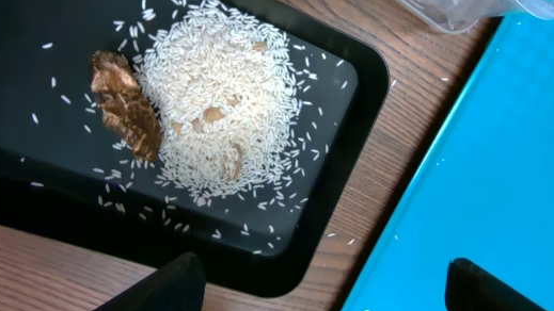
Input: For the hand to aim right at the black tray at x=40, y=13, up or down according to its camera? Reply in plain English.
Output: Going by the hand-eye camera, the hand must shift toward the black tray at x=40, y=13 up.
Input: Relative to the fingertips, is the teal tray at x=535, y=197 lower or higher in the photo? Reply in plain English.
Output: In the photo, the teal tray at x=535, y=197 appears higher than the fingertips.
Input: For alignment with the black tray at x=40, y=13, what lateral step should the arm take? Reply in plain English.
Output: With respect to the gripper tips, the lateral displacement of the black tray at x=40, y=13 is 180 mm to the left.
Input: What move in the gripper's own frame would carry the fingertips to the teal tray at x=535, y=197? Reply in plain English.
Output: In the gripper's own frame, the offset from the fingertips to the teal tray at x=535, y=197 is 185 mm to the right, 101 mm down and 185 mm forward.
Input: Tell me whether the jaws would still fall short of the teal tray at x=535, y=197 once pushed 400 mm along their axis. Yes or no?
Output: No.
